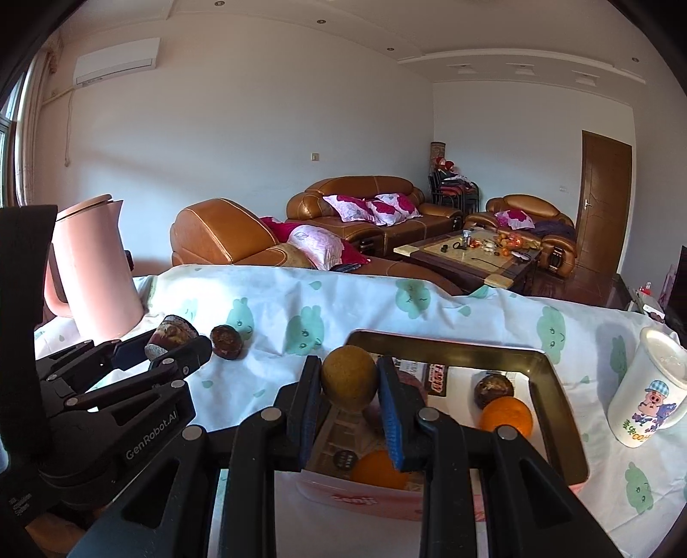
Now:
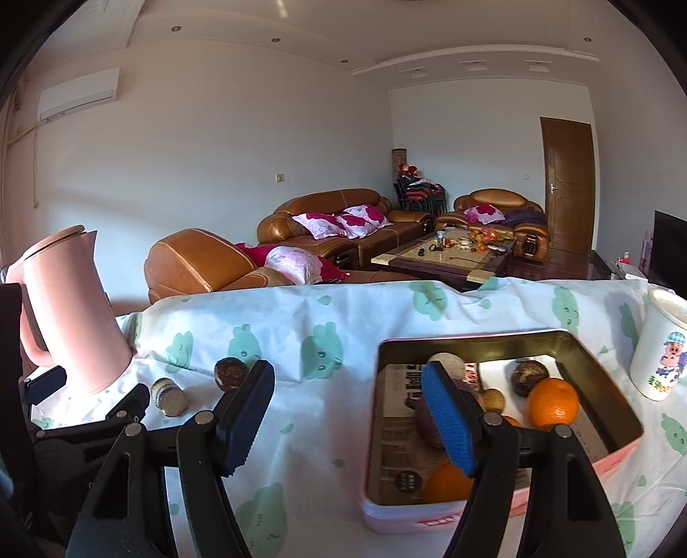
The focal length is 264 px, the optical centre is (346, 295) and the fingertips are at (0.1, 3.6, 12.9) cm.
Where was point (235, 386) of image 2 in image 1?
[225, 350]
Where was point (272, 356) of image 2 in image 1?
[262, 329]
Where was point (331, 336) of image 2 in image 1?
[316, 318]
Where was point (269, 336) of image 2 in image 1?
[262, 311]
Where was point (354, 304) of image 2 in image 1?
[341, 292]
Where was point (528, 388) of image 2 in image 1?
[487, 401]
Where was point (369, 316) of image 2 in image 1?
[353, 306]
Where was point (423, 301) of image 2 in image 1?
[404, 298]
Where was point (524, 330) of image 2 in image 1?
[500, 344]
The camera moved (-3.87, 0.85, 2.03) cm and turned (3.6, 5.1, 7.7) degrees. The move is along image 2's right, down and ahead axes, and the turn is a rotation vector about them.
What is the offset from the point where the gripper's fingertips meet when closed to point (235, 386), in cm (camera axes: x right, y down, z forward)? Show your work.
Match in image 1: (225, 350)
Lens distortion: large, but it has little effect on this depth
With the camera's turn undone = (225, 350) rotated by (-3.6, -5.1, -7.7) degrees = (203, 389)
Shift in x = 203 - 235 = -32 px
Pixels from centre = 203 - 346 = -143 px
Depth = (focal length × move right - pixels from centre × move ahead) / shift = (264 × (-3.87) - (-143) × 2.03) / (-32) = (-1021.68 - (-290.29)) / (-32) = -731.39 / (-32) = 22.9 cm
Right of the camera ≈ -10.7 cm
Down from the camera ≈ 8.7 cm
From the fingertips = (right, down, depth) - fingertips = (-10.7, 8.7, 22.9) - (0.1, 3.6, 12.9) = (-10.8, 5.1, 10.0) cm
Is that point where the fingertips would close? no
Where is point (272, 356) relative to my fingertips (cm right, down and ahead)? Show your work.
Match in image 1: (262, 329)
Lens distortion: small
With the camera's turn undone = (262, 329) rotated by (-3.6, -5.1, -7.7) degrees = (241, 361)
Shift in x = 241 - 272 = -31 px
Pixels from centre = 241 - 346 = -105 px
Depth = (focal length × move right - pixels from centre × move ahead) / shift = (264 × (-3.87) - (-105) × 2.03) / (-31) = (-1021.68 - (-213.15)) / (-31) = -808.53 / (-31) = 26.1 cm
Right of the camera ≈ -7.6 cm
Down from the camera ≈ 6.3 cm
From the fingertips = (right, down, depth) - fingertips = (-7.6, 6.3, 26.1) - (0.1, 3.6, 12.9) = (-7.7, 2.7, 13.2) cm
Is that point where the fingertips would close? no
